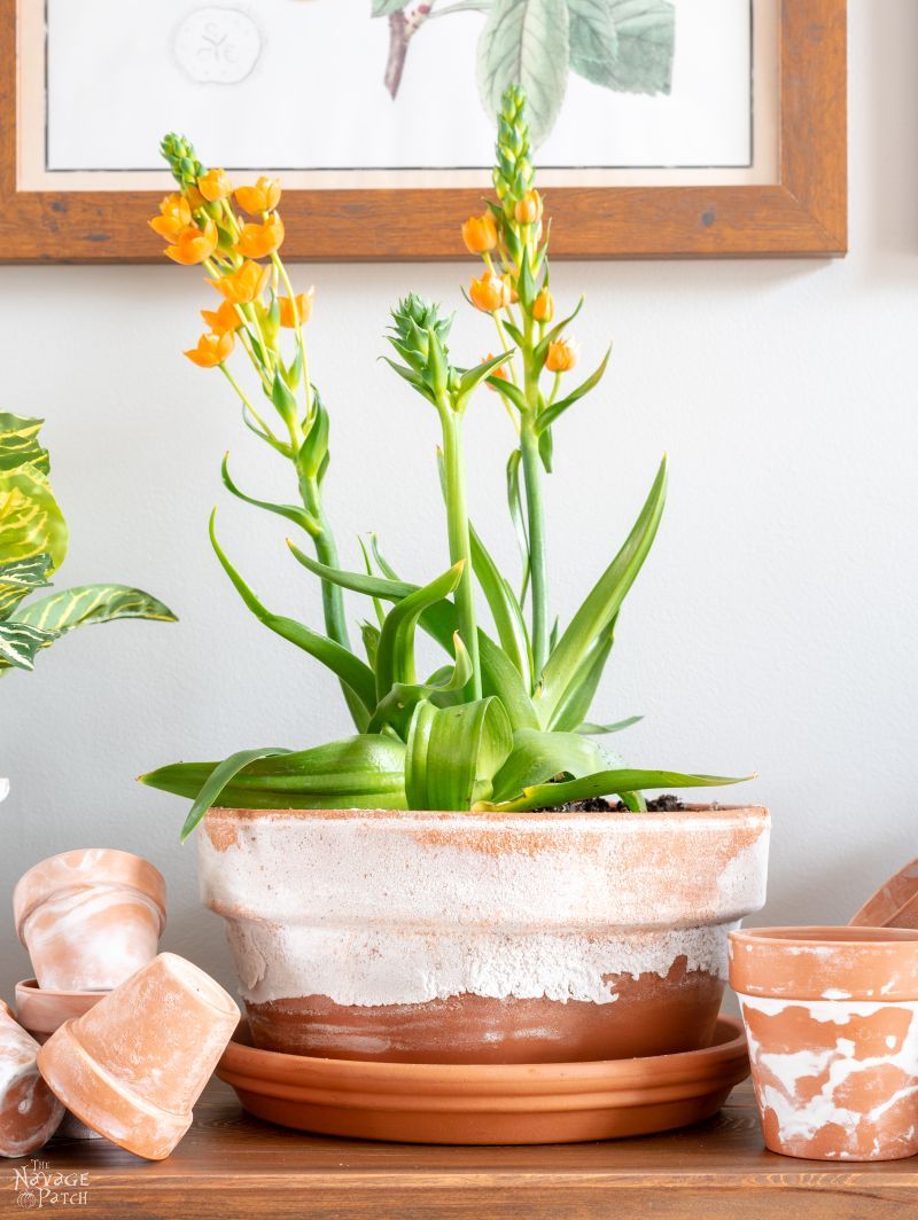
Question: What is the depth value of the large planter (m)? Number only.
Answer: 0.760

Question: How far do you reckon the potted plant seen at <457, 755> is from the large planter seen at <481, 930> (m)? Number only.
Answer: 0.075

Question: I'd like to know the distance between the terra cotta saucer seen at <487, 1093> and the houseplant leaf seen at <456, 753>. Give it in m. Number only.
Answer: 0.142

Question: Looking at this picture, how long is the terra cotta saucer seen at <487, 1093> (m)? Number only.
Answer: 0.213

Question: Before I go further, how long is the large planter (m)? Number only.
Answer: 0.226

